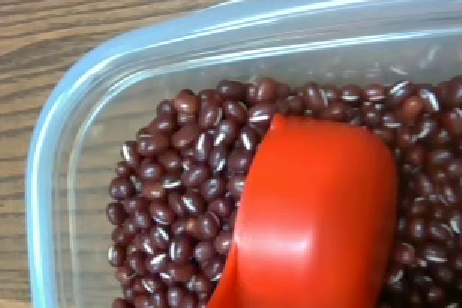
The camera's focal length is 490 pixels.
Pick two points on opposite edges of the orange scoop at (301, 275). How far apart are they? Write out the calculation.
Actual size ≈ 3.8 cm
Opposite edges: (230, 251), (375, 301)
Size in the image = √((375 - 230)² + (301 - 251)²) = 153 px
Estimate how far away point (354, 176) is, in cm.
11.1
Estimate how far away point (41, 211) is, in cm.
13.0
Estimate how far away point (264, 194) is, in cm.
11.2
